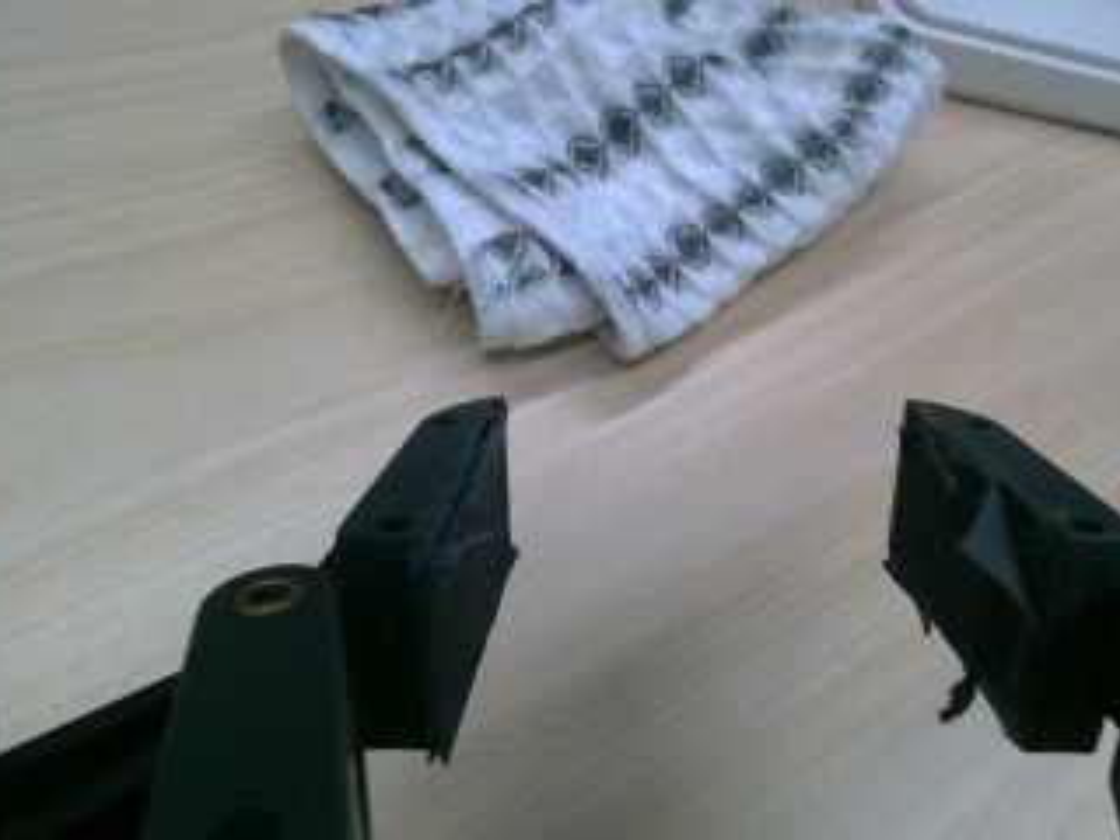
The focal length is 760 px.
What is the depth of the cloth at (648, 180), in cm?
18.4
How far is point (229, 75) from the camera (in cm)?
20.7
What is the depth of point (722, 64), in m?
0.186
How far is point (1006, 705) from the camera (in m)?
0.077
